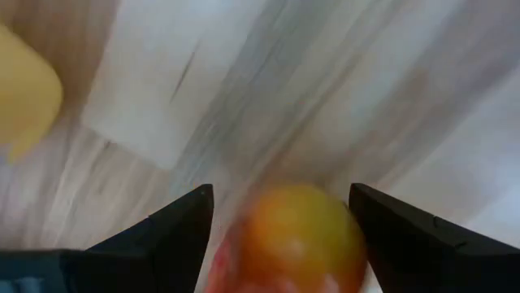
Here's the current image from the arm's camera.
Q: how much do we shift the wrist sideways to center the fingers on the fruit at (301, 237)
A: 0.002 m right
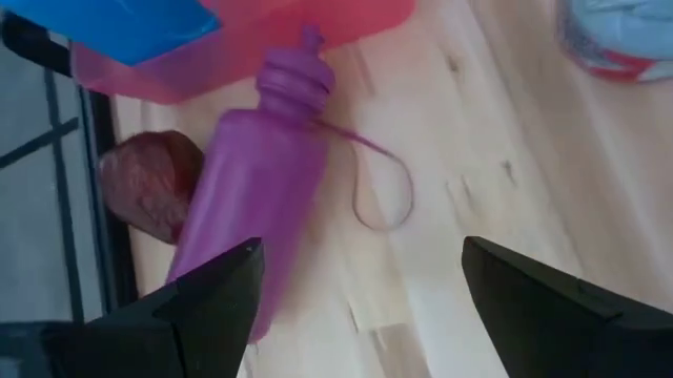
Q: how much do we shift the wrist sideways to center the fingers on the bottle at (253, 211)
A: 0.058 m left
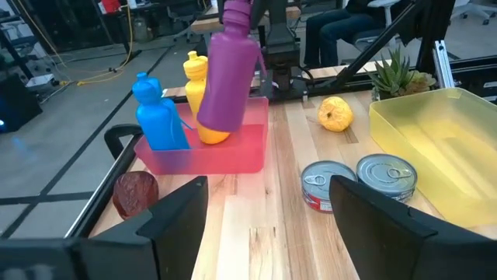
Q: how much do we shift the wrist sideways to center the fingers on the tray at (232, 155)
A: 0.043 m left
